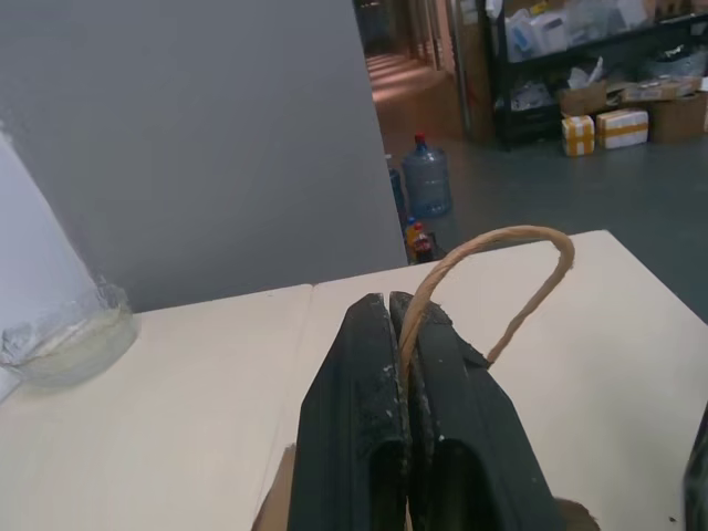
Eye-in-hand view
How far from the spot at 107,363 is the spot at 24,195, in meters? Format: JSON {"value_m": 0.30}
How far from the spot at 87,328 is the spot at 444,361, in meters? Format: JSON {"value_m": 0.66}
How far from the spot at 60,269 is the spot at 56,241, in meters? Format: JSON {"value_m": 0.04}
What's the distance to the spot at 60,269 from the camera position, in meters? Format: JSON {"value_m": 0.67}
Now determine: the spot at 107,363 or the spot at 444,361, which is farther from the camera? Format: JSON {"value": "spot at 107,363"}
